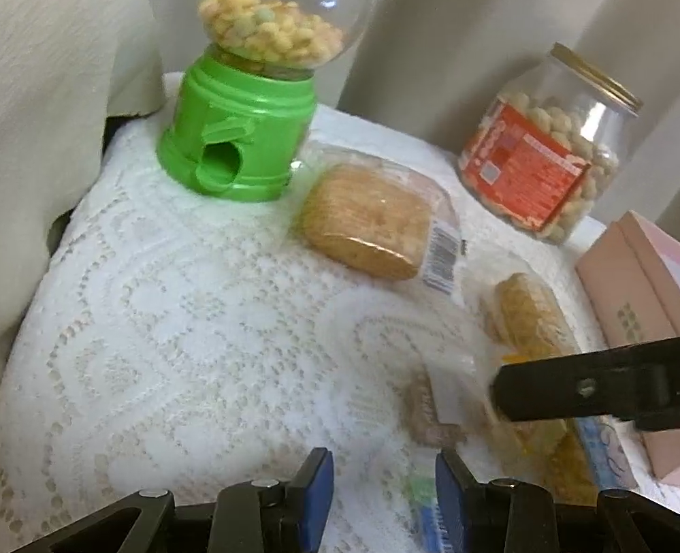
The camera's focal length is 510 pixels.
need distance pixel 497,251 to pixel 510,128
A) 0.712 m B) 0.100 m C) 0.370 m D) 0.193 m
B
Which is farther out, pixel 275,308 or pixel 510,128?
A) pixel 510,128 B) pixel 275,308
A
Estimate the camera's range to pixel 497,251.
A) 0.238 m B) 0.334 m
B
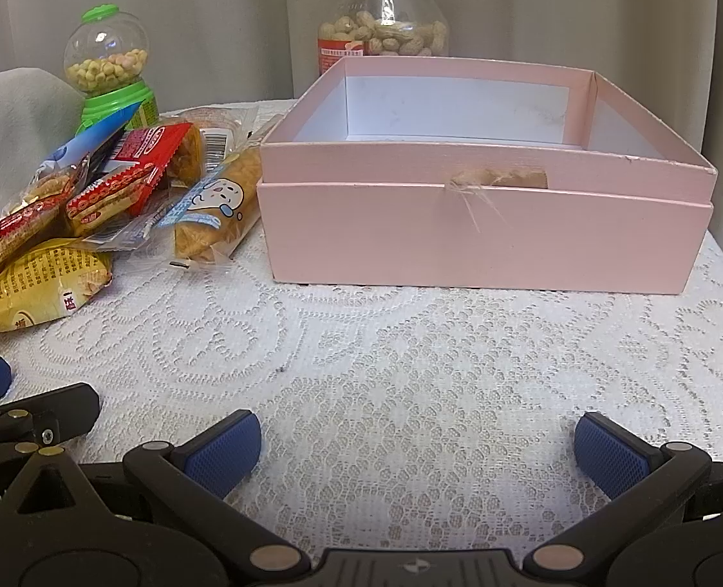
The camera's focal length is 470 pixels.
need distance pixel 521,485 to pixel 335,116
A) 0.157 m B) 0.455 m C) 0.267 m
C
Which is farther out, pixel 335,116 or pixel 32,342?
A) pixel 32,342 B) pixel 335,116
B
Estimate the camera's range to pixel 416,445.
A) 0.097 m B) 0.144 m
B
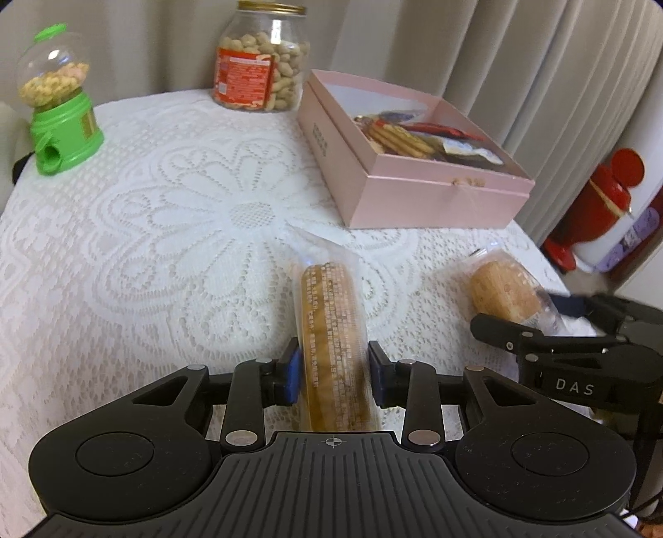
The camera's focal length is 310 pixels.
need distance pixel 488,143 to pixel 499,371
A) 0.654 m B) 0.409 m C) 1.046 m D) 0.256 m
D
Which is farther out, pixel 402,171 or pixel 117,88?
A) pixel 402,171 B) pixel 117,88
B
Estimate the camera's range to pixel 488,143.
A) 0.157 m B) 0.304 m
B
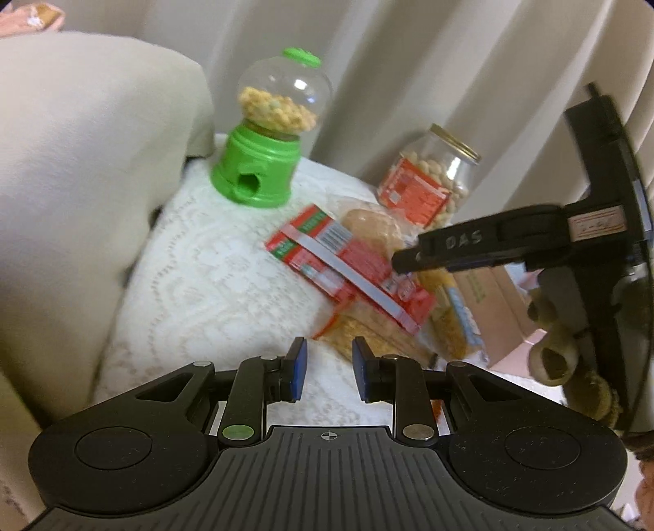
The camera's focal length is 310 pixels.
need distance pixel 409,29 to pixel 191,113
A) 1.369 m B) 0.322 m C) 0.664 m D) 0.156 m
B
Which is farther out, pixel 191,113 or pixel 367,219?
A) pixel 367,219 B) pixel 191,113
A
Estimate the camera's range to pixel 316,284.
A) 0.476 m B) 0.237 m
B
